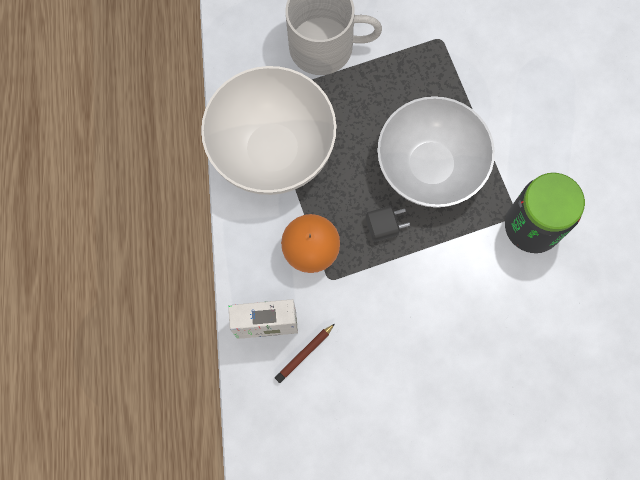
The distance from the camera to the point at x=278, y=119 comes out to 111.8 cm.
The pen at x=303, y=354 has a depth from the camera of 103.7 cm.
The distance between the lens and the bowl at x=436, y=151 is 110.6 cm.
